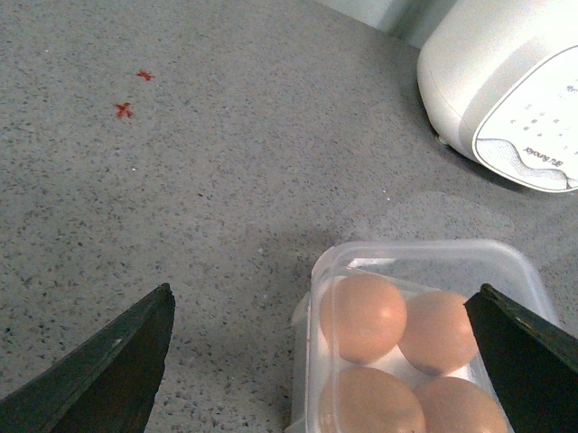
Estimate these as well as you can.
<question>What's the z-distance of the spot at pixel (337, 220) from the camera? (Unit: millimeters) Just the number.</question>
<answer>273</answer>
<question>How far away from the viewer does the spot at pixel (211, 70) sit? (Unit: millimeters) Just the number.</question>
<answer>325</answer>
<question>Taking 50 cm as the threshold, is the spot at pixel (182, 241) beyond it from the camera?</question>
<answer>no</answer>
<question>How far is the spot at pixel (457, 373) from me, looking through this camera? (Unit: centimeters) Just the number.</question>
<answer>17.8</answer>
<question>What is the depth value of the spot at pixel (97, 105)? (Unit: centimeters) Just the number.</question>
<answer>25.2</answer>
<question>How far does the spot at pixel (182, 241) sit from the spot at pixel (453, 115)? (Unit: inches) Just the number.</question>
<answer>11.6</answer>
